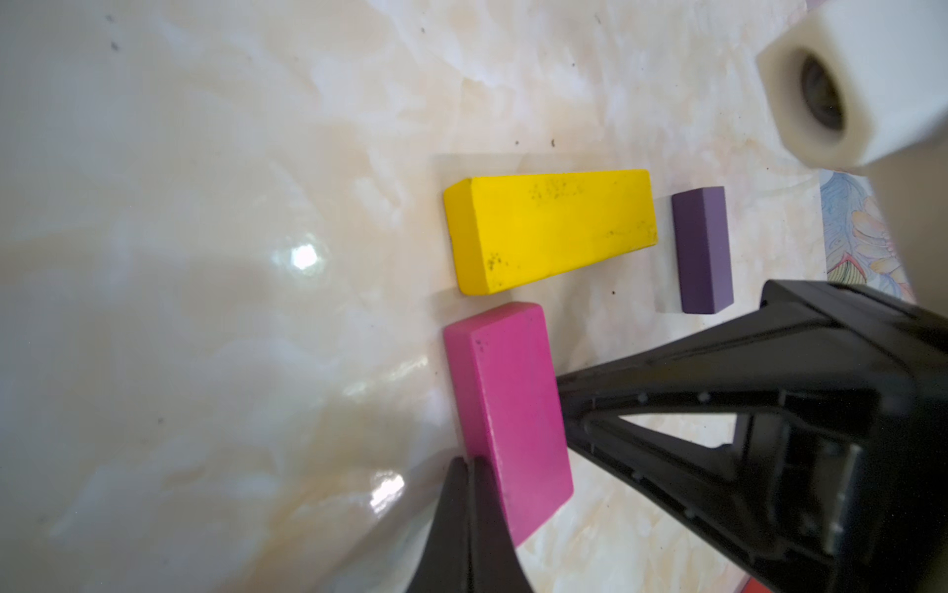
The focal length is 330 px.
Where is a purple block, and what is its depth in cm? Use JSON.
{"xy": [699, 208], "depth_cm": 16.7}
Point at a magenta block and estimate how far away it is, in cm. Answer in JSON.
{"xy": [498, 344], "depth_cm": 8.9}
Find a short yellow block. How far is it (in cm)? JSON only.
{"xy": [531, 227], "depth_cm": 9.7}
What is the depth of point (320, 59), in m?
0.080
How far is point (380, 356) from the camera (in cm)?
8.7
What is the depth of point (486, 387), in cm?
8.6
